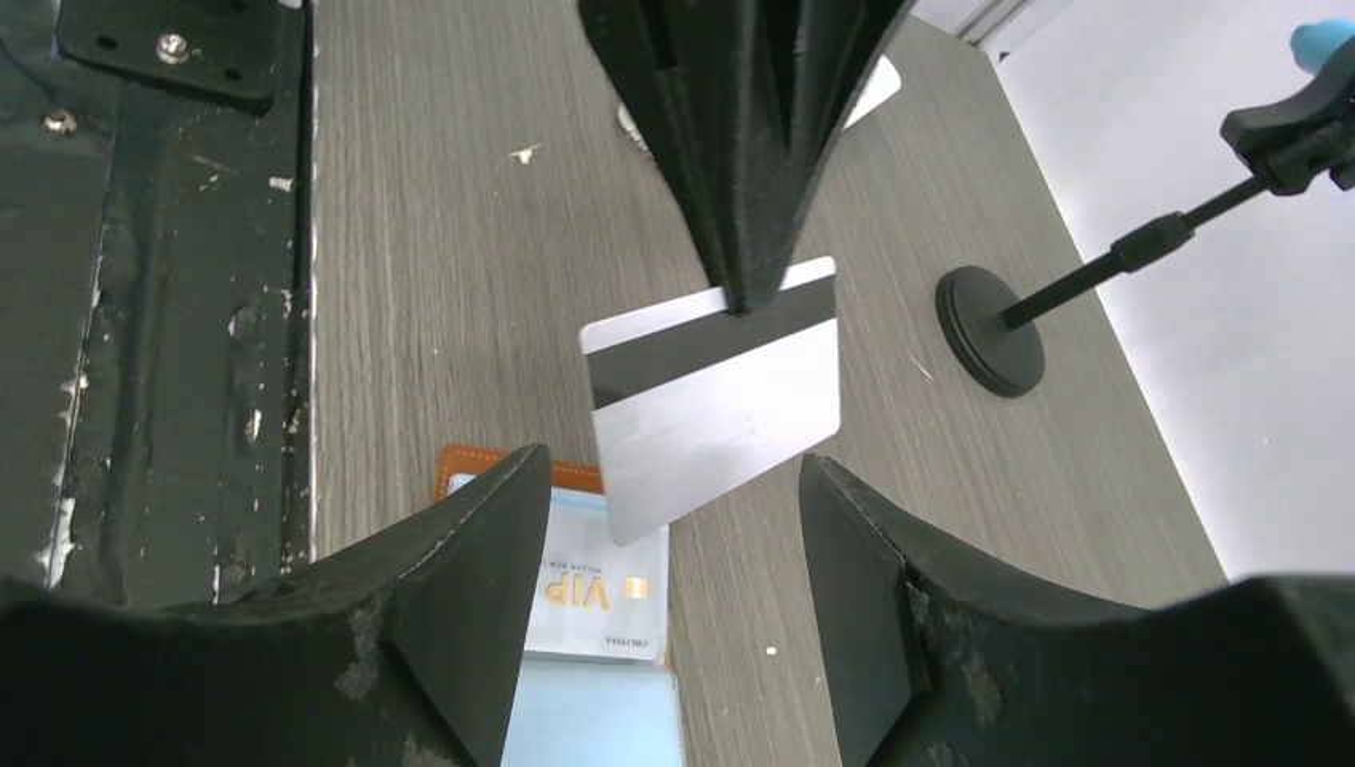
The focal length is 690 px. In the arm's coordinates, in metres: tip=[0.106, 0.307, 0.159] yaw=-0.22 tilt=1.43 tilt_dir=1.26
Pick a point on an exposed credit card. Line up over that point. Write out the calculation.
Exposed credit card: pixel (718, 400)
Where the gripper would land: (641, 482)
Offset right in the picture ≈ 0.016 m
Offset up in the picture ≈ 0.022 m
Picture right, in the arm's axes = (cos(yaw), sin(yaw)) = (cos(-0.22), sin(-0.22)) = (0.976, -0.218)
Picture up, in the arm's axes = (-sin(yaw), cos(yaw)) = (0.218, 0.976)
Move = offset right * picture right + offset up * picture up = 0.016 * (0.976, -0.218) + 0.022 * (0.218, 0.976) = (0.020, 0.018) m
New position = tip + move = (0.106, 0.307) + (0.020, 0.018) = (0.126, 0.325) m
Length of the move = sqrt(0.020^2 + 0.018^2) = 0.027 m
Lined up before moving (within 0.02 m)? 0.027 >= 0.02, so no
